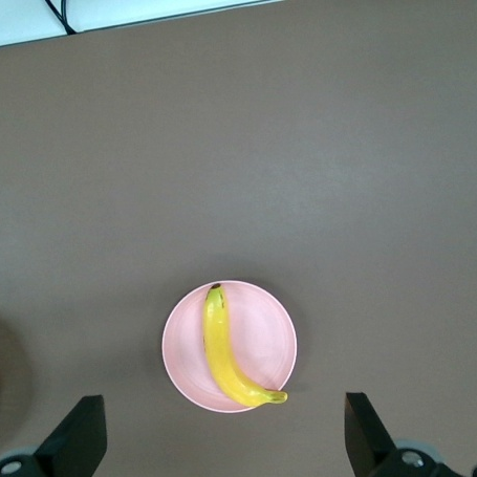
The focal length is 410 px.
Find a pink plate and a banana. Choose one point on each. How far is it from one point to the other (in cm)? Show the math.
Pink plate: at (262, 327), depth ≈ 61.1 cm
Banana: at (232, 380), depth ≈ 57.9 cm
Offset in the image plane ≈ 8.2 cm
Depth offset = 61.1 - 57.9 = 3.2 cm
Straight-line distance = √(offset in the image plane² + depth offset²) = √(8.2² + 3.2²) = 8.8 cm
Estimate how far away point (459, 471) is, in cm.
63.2
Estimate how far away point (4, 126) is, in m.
0.60
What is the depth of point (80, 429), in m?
0.13
